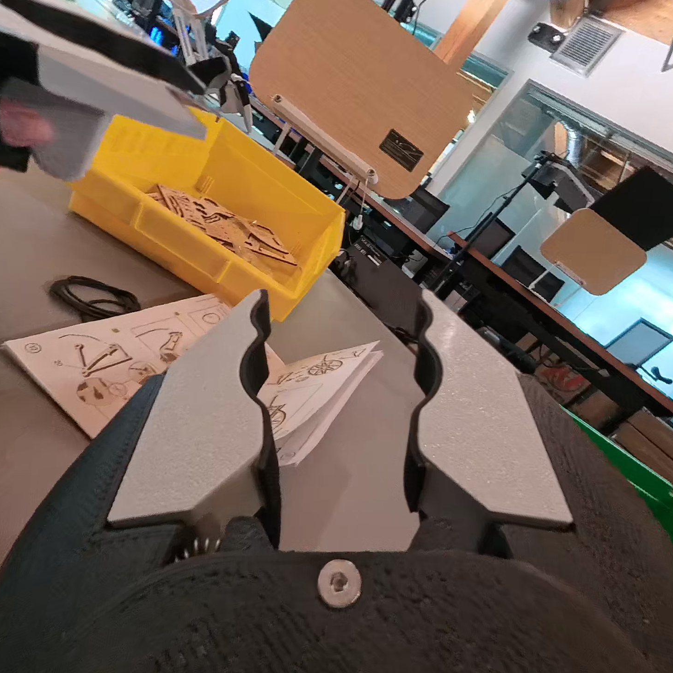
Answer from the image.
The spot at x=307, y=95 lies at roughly 60.3 cm from the camera.
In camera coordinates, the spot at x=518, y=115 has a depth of 366.9 cm.
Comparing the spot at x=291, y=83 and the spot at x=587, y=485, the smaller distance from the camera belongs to the spot at x=587, y=485.
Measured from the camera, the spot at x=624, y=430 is 329.4 cm away.
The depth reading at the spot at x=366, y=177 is 61.1 cm.
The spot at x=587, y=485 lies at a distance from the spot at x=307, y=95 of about 69.1 cm.
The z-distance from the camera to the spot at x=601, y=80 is 319.1 cm.
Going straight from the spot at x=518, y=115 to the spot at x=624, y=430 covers 318.9 cm.
